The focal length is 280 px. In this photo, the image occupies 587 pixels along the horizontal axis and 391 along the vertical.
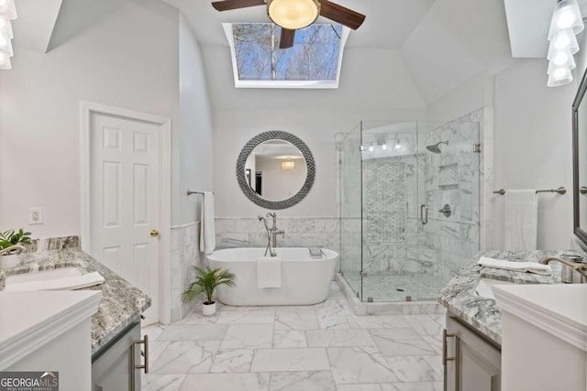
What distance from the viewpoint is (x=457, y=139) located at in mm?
3244

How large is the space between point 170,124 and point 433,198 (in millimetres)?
3057

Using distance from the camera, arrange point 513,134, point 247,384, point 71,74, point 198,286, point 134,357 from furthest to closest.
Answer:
point 198,286 > point 513,134 > point 71,74 > point 247,384 > point 134,357

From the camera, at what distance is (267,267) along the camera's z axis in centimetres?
312

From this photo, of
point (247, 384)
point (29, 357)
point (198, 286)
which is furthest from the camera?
point (198, 286)

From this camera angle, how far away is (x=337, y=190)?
13.8 feet

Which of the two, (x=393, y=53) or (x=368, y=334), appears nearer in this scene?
(x=368, y=334)

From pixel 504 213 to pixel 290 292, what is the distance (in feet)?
7.45

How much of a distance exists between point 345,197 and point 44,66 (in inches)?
134

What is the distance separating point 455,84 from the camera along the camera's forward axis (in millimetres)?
3352

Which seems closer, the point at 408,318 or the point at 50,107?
the point at 50,107

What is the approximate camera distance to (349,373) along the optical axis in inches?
78.2

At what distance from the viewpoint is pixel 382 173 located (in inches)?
136

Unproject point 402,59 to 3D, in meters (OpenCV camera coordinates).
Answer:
(1.43, -1.78, 3.73)

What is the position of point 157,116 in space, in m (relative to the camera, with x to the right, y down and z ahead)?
(-1.30, -0.75, 2.70)

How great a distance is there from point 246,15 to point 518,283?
3.18 metres

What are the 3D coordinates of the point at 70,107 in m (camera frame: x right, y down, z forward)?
(-1.75, -0.69, 2.23)

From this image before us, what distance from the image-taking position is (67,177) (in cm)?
223

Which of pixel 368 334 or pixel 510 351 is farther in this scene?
pixel 368 334

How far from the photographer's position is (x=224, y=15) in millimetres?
2926

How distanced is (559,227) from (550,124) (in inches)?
31.4

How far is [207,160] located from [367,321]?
2.75 metres

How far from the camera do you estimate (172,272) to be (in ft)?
9.18
